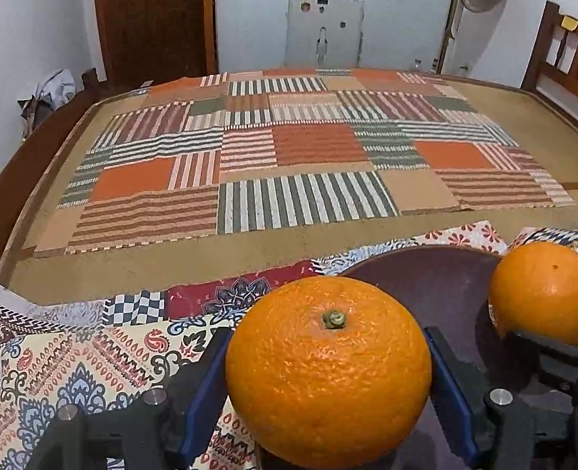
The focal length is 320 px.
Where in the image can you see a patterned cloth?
(40, 373)

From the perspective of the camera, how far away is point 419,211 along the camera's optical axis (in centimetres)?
51.2

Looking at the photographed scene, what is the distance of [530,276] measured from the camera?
0.12 meters

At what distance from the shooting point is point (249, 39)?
1.63 metres

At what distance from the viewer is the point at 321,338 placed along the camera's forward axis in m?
0.08

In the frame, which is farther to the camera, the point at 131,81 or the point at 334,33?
the point at 131,81

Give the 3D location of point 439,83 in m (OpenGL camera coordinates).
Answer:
(0.550, 0.581, -1.030)

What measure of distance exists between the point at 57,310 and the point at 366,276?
0.46 m

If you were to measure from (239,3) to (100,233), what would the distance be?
1.62m

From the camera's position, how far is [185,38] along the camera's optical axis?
6.498ft

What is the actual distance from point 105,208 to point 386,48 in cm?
188.1

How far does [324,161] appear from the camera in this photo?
24.21 inches

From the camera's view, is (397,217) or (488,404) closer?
(488,404)

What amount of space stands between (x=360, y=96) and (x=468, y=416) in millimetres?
933

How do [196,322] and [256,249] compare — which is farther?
[256,249]

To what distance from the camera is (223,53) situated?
167.0 cm

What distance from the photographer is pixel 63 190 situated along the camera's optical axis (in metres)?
0.59

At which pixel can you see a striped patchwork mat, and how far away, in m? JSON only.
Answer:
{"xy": [297, 162], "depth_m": 0.611}

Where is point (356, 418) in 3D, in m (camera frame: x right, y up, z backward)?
(0.016, -0.045, -0.070)
